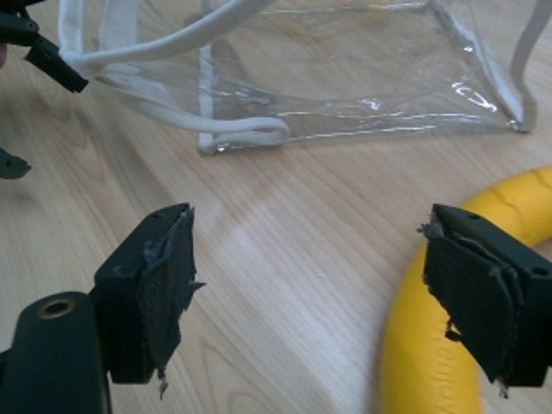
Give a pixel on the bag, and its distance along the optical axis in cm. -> (326,78), 31.9 centimetres
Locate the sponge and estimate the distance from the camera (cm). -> no sponge in this image
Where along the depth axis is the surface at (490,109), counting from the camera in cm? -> 29.0 centimetres
